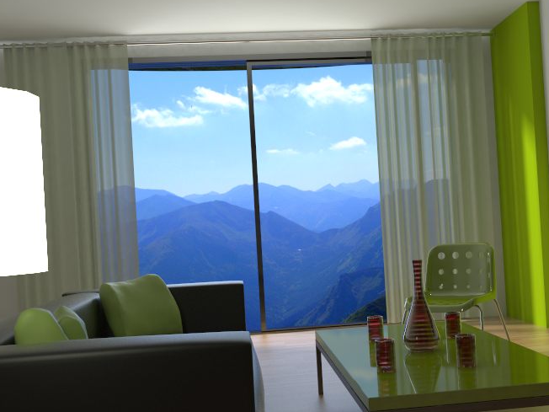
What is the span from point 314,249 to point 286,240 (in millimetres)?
504

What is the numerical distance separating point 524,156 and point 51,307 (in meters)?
4.21

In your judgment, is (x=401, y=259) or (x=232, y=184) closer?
(x=401, y=259)

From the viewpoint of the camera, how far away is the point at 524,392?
7.99 feet

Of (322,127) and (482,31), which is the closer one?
(482,31)

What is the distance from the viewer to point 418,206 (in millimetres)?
6600

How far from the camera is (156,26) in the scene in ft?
20.5

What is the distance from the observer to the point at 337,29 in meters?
6.57

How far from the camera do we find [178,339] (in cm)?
202

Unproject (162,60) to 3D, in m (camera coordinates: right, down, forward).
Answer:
(-0.97, -1.27, 6.64)

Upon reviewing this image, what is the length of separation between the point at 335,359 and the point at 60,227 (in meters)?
3.81

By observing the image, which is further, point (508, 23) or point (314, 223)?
point (314, 223)

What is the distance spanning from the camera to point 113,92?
255 inches

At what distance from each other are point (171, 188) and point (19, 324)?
34.5 ft

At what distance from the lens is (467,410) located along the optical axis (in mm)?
2427

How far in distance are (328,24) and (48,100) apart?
2.46 metres

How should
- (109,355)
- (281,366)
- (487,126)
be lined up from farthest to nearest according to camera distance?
(487,126)
(281,366)
(109,355)

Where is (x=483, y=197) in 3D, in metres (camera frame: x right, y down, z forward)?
(1.89, -0.08, 6.62)

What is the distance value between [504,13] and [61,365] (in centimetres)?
536

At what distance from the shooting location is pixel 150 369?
6.43 ft

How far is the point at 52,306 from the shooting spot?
11.2 feet

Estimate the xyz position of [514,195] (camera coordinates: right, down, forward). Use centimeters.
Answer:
(209, -9, 638)

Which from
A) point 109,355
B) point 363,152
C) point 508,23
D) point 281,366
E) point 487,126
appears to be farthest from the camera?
point 363,152
